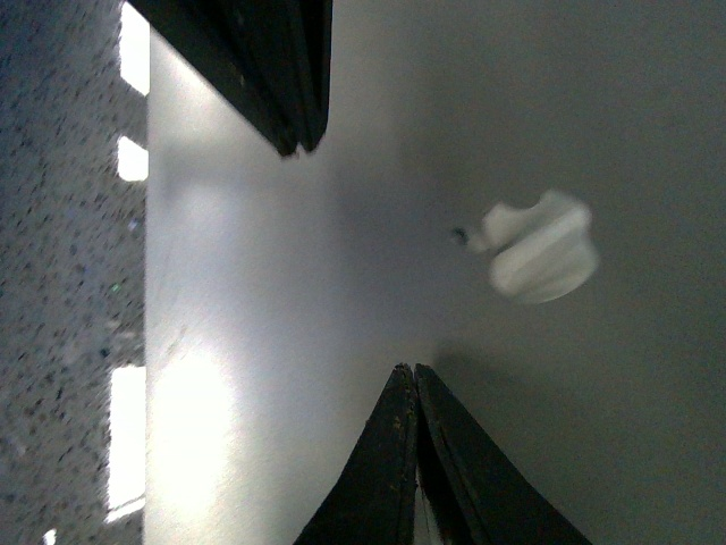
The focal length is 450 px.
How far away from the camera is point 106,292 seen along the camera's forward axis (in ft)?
0.443

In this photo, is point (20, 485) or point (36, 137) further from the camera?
point (36, 137)

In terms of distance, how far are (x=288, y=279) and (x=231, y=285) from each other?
16 mm

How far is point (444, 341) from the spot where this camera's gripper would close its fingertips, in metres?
0.023

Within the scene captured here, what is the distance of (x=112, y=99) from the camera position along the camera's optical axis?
15.5 cm

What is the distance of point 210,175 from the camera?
0.449 feet

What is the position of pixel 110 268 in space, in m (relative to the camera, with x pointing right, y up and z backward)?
(-0.077, 0.003, -0.137)

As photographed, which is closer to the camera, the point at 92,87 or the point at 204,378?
the point at 204,378

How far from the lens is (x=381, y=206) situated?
0.424ft

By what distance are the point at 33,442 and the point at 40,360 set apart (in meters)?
0.023

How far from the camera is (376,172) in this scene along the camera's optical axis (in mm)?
132

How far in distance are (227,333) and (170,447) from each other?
33 millimetres

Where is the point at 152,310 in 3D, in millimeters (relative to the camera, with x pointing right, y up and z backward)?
(-60, -9, -128)

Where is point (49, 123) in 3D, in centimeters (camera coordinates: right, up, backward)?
(-10.9, 5.4, -15.5)

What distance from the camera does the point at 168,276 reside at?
13.0 cm

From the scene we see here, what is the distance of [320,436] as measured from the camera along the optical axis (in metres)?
0.111

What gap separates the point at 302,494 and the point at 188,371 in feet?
0.143

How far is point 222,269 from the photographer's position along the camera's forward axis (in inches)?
4.98

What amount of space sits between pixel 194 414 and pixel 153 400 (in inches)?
0.54

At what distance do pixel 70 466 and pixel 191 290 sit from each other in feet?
0.193

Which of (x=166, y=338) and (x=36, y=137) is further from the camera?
(x=36, y=137)

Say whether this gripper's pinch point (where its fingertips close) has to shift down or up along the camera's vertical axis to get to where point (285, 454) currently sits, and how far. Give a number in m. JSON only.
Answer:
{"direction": "down", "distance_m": 0.021}

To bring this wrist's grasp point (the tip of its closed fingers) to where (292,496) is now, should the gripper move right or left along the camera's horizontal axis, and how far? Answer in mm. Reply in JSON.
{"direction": "left", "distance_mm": 25}

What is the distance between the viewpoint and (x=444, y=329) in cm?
11.9

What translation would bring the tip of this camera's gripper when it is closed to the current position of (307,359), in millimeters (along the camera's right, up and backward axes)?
(-22, 2, -16)
